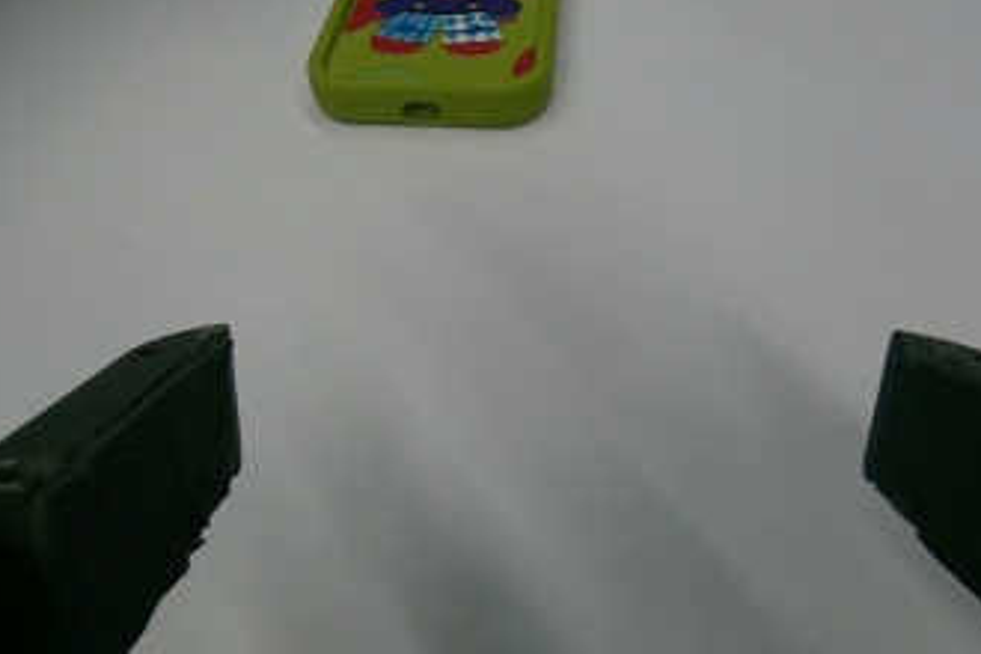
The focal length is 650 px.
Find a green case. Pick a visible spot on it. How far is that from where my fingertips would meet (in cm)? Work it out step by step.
Where the fingertips would meet: pixel (538, 347), depth ≈ 11.2 cm
Green case: pixel (432, 52), depth ≈ 20.0 cm
Forward = object depth - fingertip depth = 20.0 - 11.2 = 8.8 cm
Right of the fingertips ≈ -2.6 cm
Down from the fingertips ≈ -8.5 cm
Total distance = sqrt(forward^2 + right^2 + down^2) = sqrt(8.8^2 + (-2.6)^2 + (-8.5)^2) = 12.5 cm
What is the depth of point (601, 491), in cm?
13.2
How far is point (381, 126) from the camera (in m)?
0.199
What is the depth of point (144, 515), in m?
0.067
